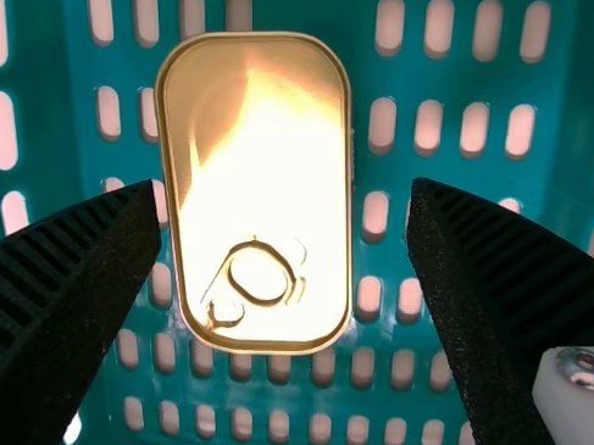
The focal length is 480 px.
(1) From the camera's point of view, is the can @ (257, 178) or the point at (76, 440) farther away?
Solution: The point at (76, 440)
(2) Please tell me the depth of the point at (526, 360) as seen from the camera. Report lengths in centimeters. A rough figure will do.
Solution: Approx. 7 cm
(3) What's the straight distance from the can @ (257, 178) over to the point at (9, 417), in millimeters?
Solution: Approx. 88 mm
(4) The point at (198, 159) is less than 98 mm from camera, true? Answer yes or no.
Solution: No
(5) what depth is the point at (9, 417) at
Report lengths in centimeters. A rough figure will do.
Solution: Approx. 8 cm
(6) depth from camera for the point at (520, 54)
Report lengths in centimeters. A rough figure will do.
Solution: Approx. 17 cm
